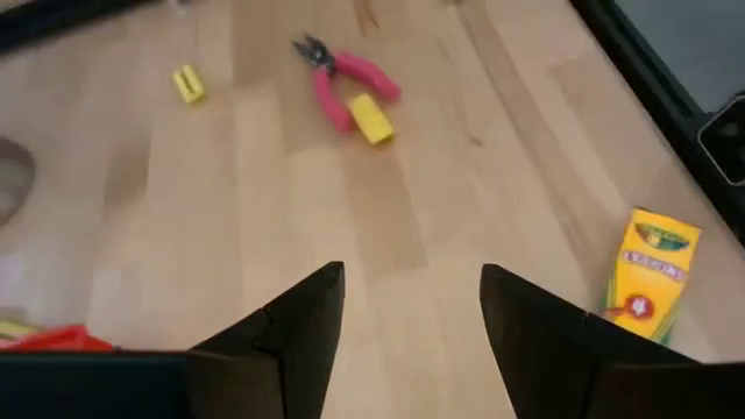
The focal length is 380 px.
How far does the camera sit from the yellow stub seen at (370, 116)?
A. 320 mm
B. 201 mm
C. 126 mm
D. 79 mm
A

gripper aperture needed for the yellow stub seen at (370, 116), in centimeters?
2.5 cm.

